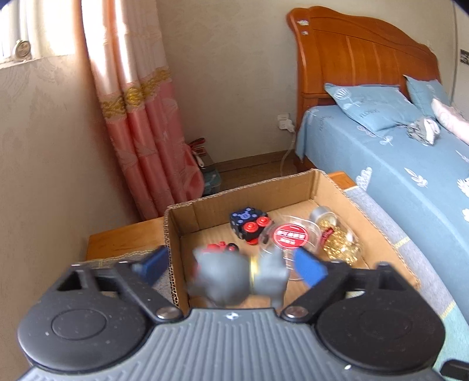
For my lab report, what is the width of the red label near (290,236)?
1.8 inches

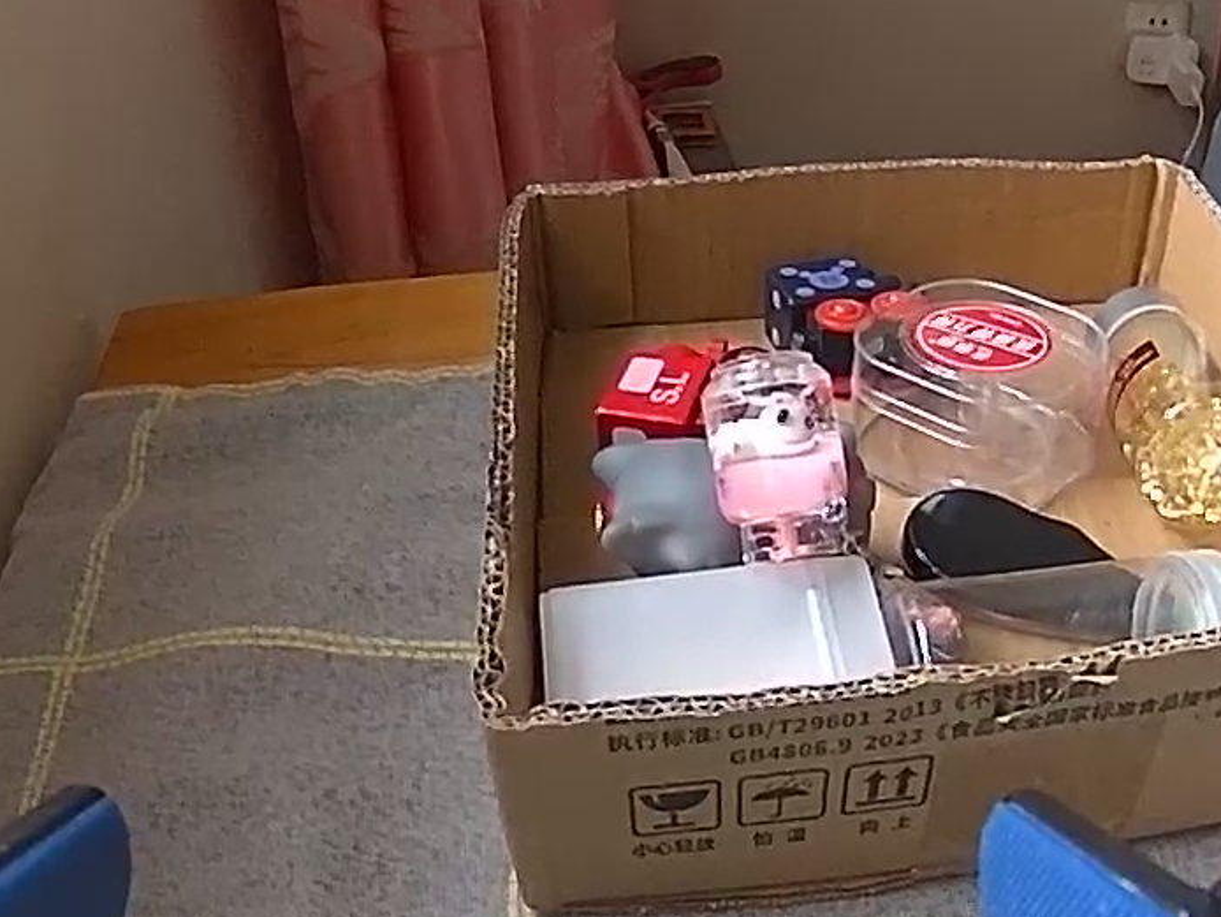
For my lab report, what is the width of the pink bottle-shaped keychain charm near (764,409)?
1.3 inches

